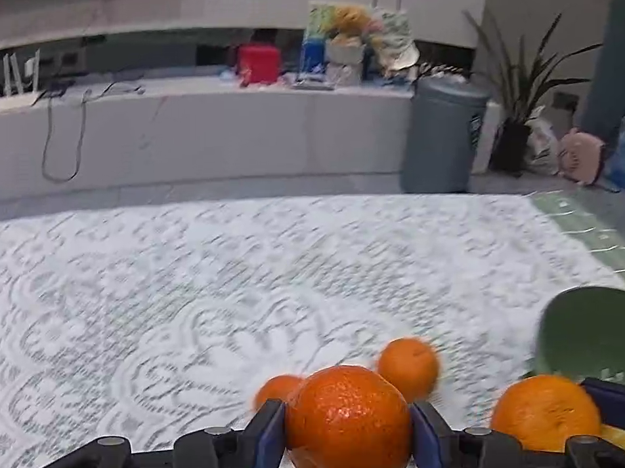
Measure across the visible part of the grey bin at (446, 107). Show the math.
Actual size: about 23.9 cm
Opposite edges: (408, 130), (477, 144)
Apparent size = sqrt((477 - 408)^2 + (144 - 130)^2) = 70 px
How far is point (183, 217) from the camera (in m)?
0.54
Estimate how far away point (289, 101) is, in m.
1.51
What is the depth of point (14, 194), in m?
1.32
